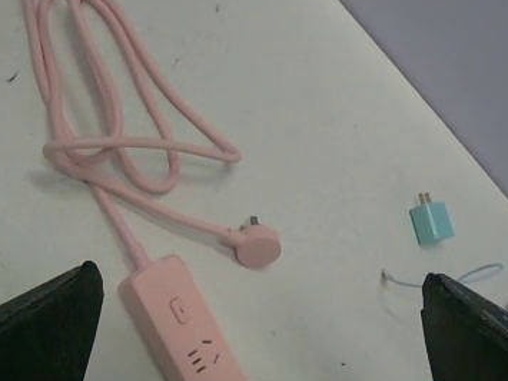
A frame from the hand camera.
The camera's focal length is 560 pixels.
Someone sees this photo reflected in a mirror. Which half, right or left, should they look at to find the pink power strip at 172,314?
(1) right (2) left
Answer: (1) right
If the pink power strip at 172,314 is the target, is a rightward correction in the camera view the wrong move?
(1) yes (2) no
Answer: (1) yes
